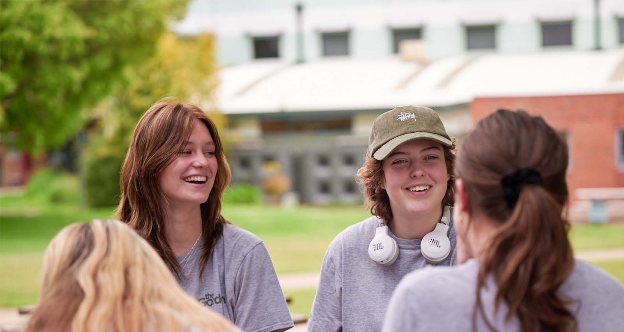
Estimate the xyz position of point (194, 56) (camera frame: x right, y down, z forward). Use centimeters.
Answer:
(-415, -385, 2562)

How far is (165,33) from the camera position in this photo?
19500 mm

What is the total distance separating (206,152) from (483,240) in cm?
165

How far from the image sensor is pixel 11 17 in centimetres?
1588

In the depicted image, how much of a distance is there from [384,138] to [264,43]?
32194 millimetres

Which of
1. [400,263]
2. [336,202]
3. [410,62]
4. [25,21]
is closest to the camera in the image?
[400,263]

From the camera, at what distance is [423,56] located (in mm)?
32250

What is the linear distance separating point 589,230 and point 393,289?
53.1 feet

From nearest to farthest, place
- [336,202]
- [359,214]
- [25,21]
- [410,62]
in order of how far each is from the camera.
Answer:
1. [25,21]
2. [359,214]
3. [336,202]
4. [410,62]

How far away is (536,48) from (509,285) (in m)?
31.6

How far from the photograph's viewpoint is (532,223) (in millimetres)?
1656

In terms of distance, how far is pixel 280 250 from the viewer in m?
15.8

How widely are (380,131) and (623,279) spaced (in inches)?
366

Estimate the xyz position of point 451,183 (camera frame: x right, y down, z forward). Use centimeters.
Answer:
(59, 7, 312)

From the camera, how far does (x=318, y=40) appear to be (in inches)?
1324

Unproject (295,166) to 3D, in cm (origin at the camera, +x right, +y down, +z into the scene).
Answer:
(-59, 4, 2672)

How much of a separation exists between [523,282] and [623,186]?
2199cm

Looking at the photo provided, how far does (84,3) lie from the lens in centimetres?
1780

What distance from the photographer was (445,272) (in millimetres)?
1706

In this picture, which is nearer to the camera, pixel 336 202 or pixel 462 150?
pixel 462 150

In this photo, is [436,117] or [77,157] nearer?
[436,117]

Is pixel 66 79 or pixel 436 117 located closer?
pixel 436 117

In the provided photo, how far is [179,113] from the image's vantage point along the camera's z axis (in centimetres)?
306
